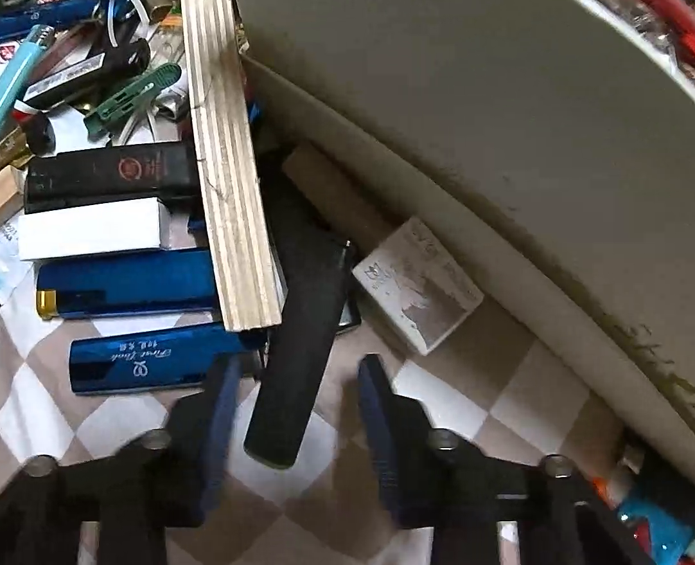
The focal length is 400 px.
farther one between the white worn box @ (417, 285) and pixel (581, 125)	the white worn box @ (417, 285)
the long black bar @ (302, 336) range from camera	128 mm
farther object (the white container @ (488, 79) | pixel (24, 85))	pixel (24, 85)
